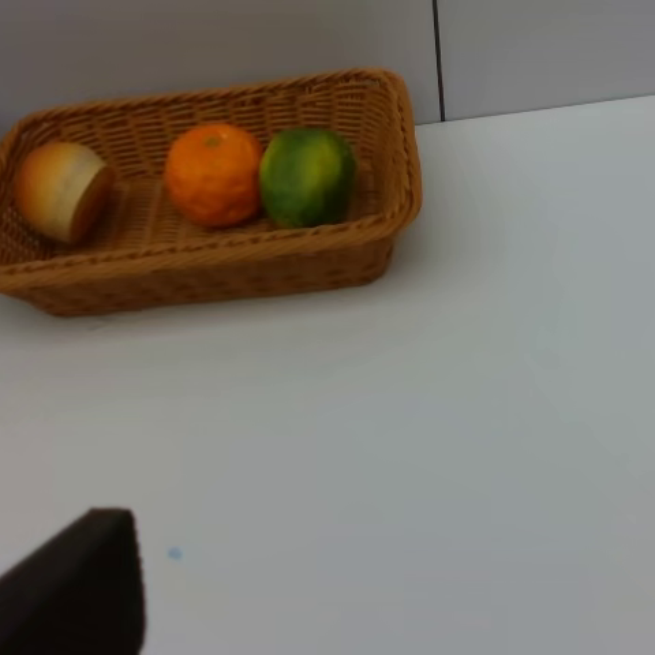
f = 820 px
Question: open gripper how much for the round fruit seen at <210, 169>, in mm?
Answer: ~65 mm

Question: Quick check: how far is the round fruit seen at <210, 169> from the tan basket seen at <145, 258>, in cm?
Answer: ~9.6 cm

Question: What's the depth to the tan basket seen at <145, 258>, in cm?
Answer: ~50.2 cm

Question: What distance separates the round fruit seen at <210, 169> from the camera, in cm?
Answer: ~56.6 cm

